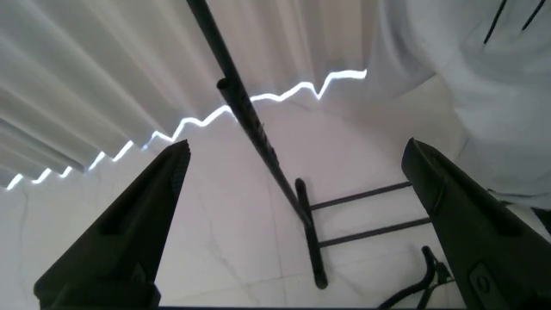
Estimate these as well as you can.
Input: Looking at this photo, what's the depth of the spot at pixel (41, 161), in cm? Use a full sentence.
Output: Relative to the camera, the spot at pixel (41, 161) sits at a depth of 145.2 cm.
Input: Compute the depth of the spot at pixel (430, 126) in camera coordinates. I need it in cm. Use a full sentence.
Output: The camera is separated from the spot at pixel (430, 126) by 111.0 cm.
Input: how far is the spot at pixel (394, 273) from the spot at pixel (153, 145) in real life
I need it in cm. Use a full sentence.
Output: A string stretched from the spot at pixel (153, 145) to the spot at pixel (394, 273) would measure 125.9 cm.
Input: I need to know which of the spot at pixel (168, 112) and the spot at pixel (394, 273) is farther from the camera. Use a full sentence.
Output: Comparing how far the spot at pixel (168, 112) and the spot at pixel (394, 273) are from the camera, the farther is the spot at pixel (168, 112).
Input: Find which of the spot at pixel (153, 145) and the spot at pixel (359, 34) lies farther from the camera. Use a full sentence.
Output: As for the spot at pixel (153, 145) and the spot at pixel (359, 34), the farther away is the spot at pixel (153, 145).
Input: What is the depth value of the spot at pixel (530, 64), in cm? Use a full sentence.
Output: The photo places the spot at pixel (530, 64) at a depth of 42.2 cm.
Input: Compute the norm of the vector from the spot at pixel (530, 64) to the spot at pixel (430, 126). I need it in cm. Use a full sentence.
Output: The distance of the spot at pixel (530, 64) from the spot at pixel (430, 126) is about 72.9 cm.
